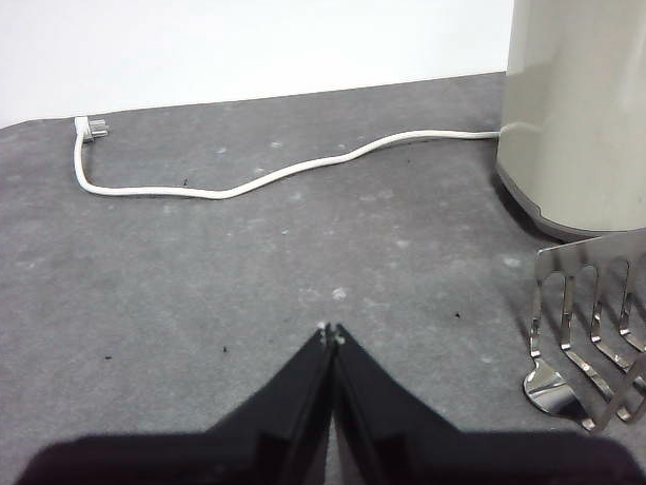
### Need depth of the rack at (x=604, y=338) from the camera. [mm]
About 272 mm.

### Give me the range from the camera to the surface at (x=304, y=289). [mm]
About 335 mm.

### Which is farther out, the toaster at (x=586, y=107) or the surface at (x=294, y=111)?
The surface at (x=294, y=111).

